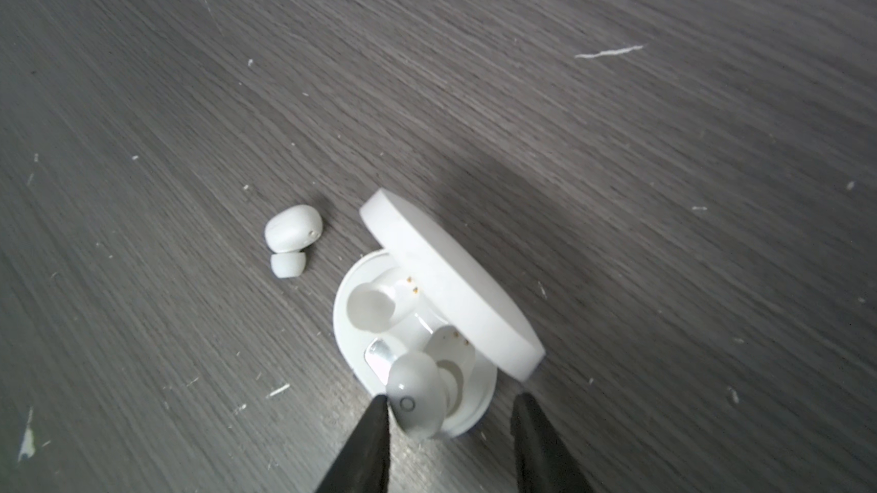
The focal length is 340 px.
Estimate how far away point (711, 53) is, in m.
0.122
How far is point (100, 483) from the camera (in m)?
0.143
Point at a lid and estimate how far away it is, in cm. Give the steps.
Position in the image: (446, 277)
Opposite edges: (372, 195), (535, 367)
Size in pixels = sqrt((535 - 372)**2 + (367 - 195)**2) = 237 px
True size ~ 5.5 cm
Distance = focal length * true size / size in pixels = 340 * 5.5 / 237 = 7.9 cm
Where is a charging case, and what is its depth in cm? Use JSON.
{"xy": [351, 330], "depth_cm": 11.2}
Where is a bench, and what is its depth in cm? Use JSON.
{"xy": [675, 118], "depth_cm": 12.0}
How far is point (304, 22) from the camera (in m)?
0.162
